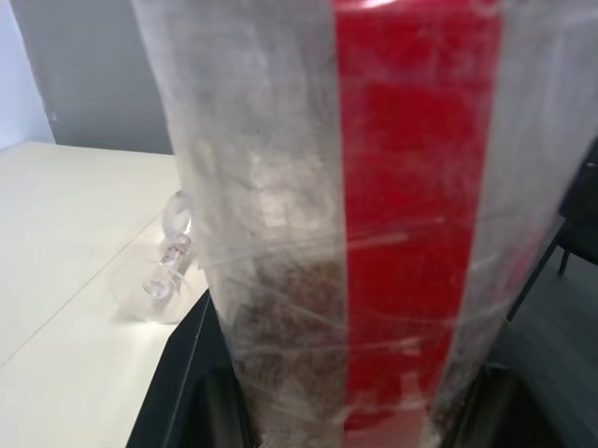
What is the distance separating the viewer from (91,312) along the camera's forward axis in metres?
0.339

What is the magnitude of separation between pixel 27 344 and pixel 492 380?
363mm

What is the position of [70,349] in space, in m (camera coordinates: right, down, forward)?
(-0.190, 0.104, 0.305)

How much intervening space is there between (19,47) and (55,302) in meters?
0.648

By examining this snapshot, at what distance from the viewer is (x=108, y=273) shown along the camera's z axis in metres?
0.383

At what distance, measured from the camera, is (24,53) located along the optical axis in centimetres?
72.6

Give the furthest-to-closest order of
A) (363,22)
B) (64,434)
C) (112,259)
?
(112,259) → (64,434) → (363,22)

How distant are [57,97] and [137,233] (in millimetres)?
520

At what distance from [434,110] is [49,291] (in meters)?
0.414

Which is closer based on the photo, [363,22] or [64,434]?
[363,22]

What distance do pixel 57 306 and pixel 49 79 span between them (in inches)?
24.26

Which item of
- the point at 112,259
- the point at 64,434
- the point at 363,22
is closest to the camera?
the point at 363,22

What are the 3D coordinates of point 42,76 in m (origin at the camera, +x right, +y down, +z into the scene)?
(-0.522, -0.305, 0.744)

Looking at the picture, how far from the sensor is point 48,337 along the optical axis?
31.4 centimetres

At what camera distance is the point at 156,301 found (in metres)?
0.351

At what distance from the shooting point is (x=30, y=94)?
75.3 centimetres

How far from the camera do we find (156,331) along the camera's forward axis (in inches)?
12.69

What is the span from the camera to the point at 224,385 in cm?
6.5

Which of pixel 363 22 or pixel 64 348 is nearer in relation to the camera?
pixel 363 22

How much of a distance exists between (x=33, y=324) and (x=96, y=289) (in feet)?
0.191

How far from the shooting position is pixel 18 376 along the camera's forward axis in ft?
0.920

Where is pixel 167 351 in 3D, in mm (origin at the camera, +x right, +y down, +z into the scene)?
(-25, 25, 71)
